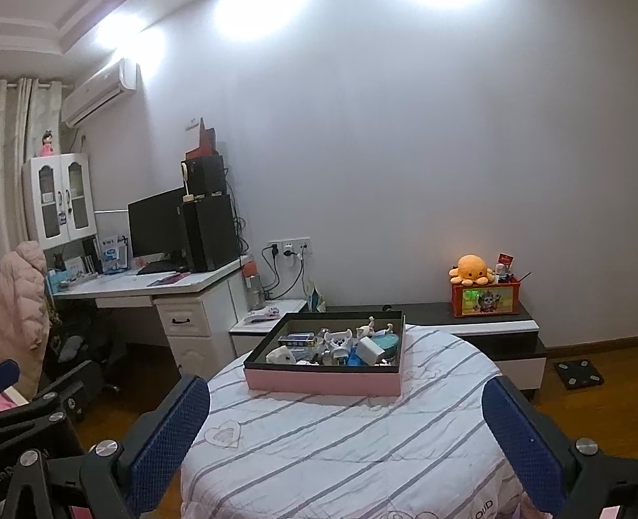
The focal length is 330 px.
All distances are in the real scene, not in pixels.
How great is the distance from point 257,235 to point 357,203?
59.7 cm

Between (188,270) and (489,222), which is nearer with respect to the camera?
(489,222)

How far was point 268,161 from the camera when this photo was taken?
1.723 m

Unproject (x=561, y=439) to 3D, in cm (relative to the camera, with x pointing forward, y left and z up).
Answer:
(6.3, -6.9, -5.0)

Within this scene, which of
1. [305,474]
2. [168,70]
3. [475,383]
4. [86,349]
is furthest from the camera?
[168,70]

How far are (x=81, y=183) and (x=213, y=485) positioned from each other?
2.699 metres

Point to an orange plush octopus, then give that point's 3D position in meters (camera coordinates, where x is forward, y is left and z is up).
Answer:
[472, 268], at (1.364, -0.694, -0.031)

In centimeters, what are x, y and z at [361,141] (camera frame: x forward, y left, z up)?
(156.6, -20.6, 60.0)

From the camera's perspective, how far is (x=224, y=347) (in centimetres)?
152.7

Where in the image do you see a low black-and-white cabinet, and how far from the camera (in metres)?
(498, 334), 1.222 metres

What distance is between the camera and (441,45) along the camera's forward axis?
1333 millimetres

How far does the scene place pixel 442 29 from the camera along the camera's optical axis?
1311mm

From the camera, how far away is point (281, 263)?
6.007 ft

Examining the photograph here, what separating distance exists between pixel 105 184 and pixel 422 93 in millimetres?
2317

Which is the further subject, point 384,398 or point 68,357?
point 68,357

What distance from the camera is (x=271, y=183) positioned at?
1.747 meters

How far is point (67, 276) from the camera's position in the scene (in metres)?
2.001

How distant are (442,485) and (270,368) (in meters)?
0.350

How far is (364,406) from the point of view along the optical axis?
0.479m
